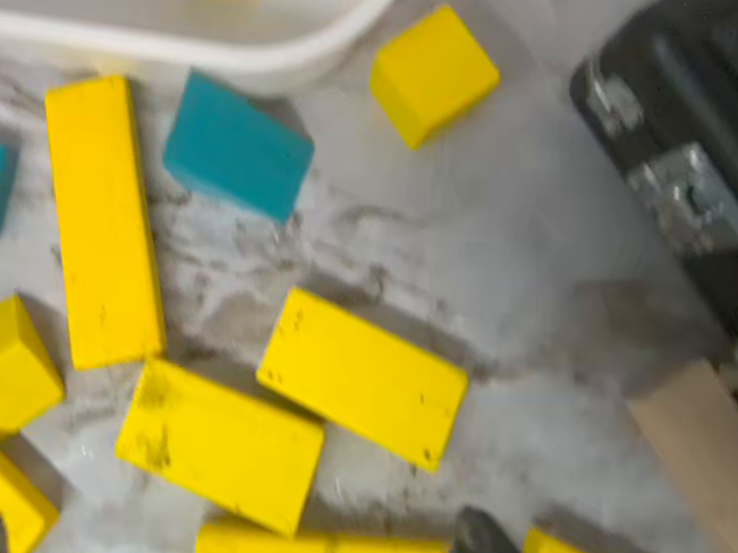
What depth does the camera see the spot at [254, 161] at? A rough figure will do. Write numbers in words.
Twenty-five centimetres

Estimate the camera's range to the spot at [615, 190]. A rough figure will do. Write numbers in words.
Twenty-eight centimetres

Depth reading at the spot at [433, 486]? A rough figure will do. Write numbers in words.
Twenty-seven centimetres

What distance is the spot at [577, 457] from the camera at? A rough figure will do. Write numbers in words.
Twenty-seven centimetres

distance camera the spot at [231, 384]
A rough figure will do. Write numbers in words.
Twenty-six centimetres

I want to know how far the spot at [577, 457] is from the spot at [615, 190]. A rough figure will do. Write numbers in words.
Eight centimetres

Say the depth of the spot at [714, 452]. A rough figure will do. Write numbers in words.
Twenty-six centimetres

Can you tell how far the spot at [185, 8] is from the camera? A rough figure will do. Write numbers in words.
Twenty-seven centimetres

